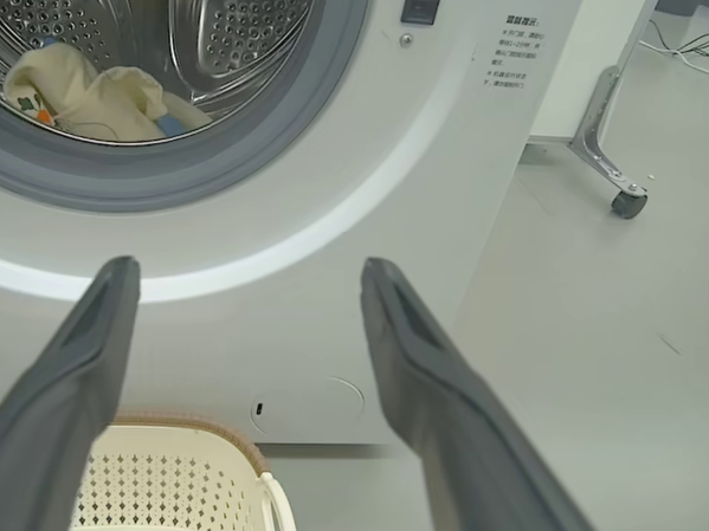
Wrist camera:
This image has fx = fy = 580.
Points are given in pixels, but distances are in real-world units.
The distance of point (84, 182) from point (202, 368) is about 8.2 inches.
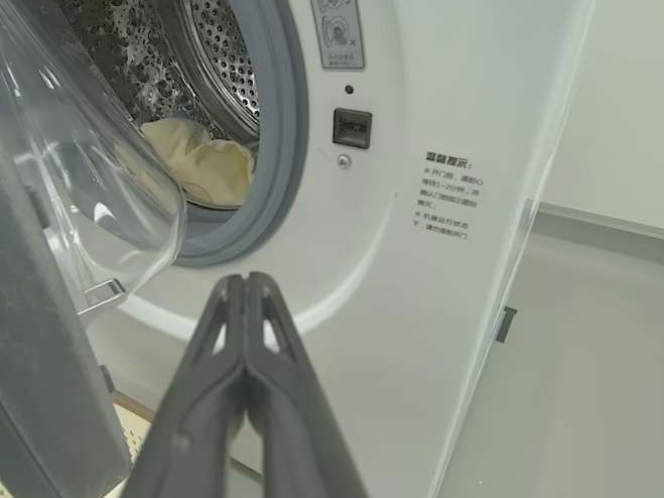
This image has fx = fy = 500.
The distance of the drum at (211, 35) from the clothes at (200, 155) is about 7.6 inches.
